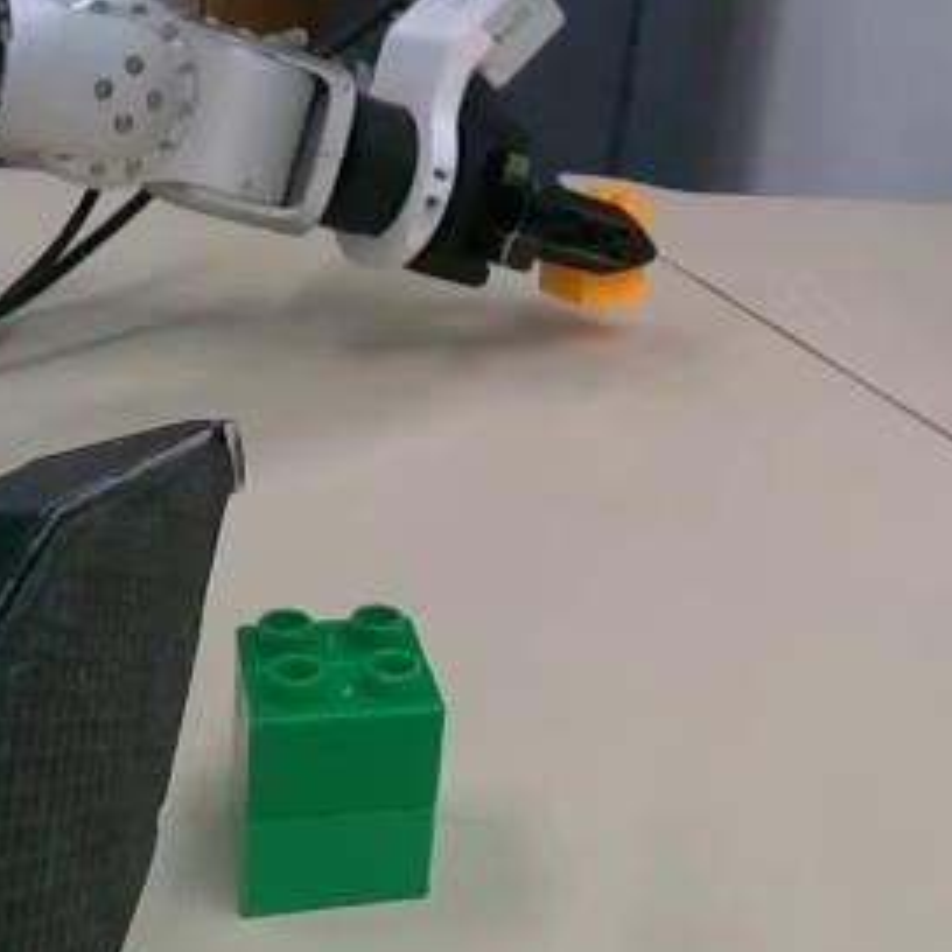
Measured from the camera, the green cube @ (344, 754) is 22.0 centimeters away.
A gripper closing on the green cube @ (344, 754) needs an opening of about 3.2 centimeters.
